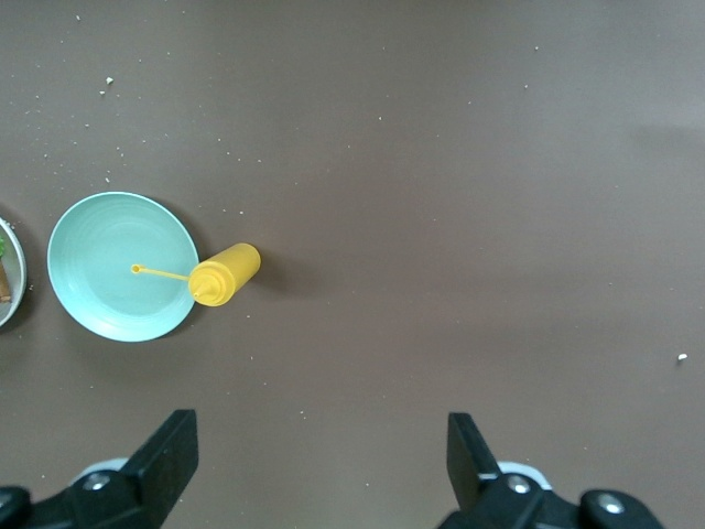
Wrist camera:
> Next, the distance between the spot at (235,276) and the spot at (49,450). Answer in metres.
0.455 m
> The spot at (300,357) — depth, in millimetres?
597 mm
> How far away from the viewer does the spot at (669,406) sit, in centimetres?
61.0 cm
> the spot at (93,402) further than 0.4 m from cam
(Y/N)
Y
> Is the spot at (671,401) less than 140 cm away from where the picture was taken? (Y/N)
Y
